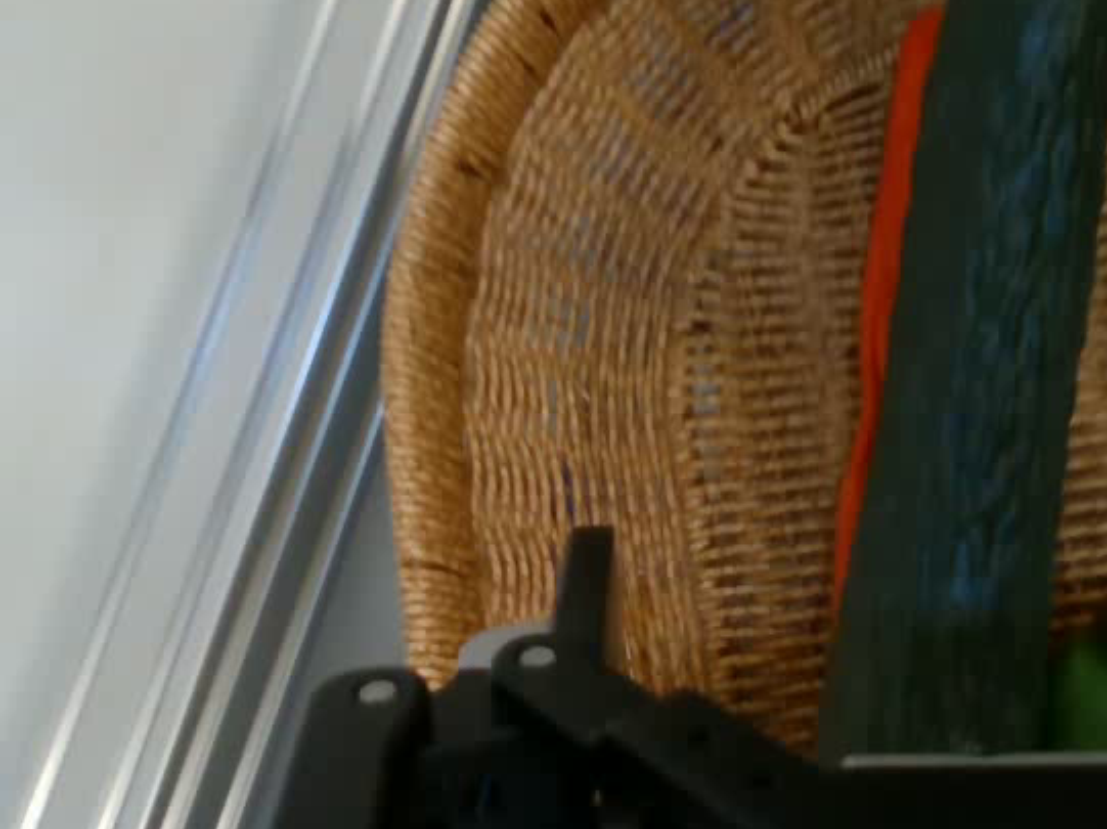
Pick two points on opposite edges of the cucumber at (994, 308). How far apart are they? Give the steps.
Physical size ≈ 3.4 cm
Endpoints: (899, 294), (1085, 323)
Size in pixels = √((1085 - 899)² + (323 - 294)²) = 188 px
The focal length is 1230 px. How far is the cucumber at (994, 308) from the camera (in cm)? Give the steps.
Distance from the camera = focal length × physical size / size in pixels = 1230 × 3.4 / 188 = 22.2 cm
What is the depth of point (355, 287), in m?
0.43
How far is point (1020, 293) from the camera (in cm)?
22.8
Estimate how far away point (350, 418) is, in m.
0.44
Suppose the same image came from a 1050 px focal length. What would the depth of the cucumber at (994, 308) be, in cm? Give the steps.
Distance from the camera = focal length × physical size / size in pixels = 1050 × 3.4 / 188 = 19.0 cm
